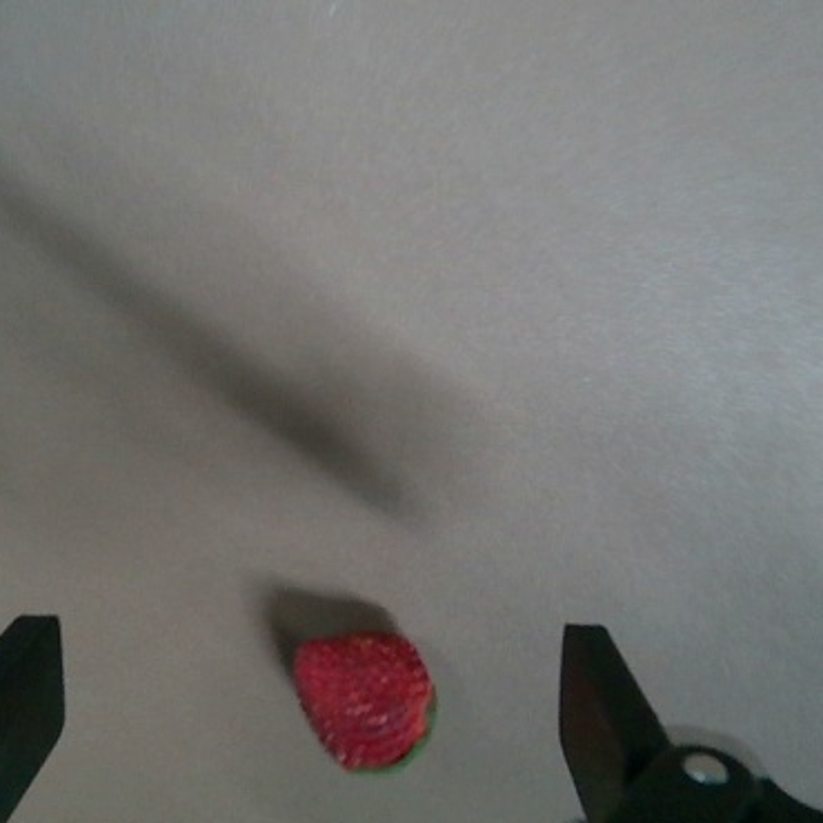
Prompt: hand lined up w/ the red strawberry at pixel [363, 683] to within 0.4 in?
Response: no

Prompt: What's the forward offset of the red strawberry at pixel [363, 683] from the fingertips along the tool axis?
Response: approx. 39 mm

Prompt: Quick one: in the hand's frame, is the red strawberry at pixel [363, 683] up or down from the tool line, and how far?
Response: down: 21 mm

